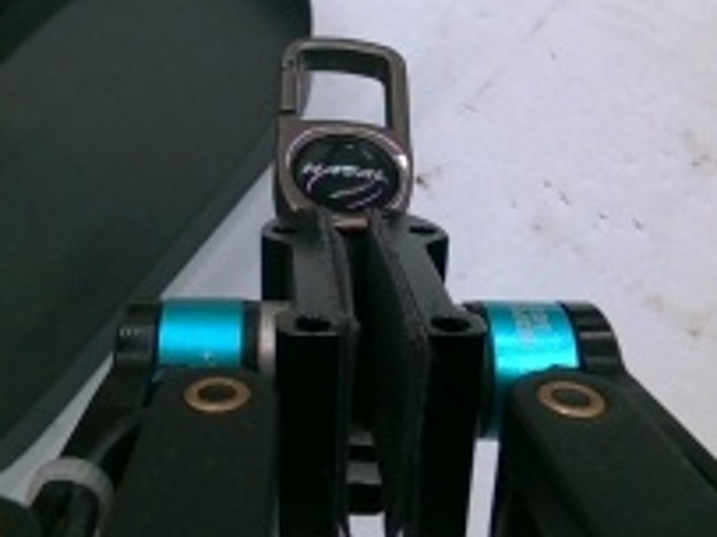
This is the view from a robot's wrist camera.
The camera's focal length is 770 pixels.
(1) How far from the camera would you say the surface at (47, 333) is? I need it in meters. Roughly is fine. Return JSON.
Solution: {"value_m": 0.29}
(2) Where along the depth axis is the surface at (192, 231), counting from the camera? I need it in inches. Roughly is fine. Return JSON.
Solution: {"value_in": 11}
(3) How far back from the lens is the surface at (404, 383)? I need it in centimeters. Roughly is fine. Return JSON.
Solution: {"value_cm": 8}
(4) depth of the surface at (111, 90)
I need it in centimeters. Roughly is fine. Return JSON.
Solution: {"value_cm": 33}
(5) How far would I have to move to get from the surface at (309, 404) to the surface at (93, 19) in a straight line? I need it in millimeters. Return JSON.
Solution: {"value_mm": 313}
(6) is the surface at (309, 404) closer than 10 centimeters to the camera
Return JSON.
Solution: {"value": true}
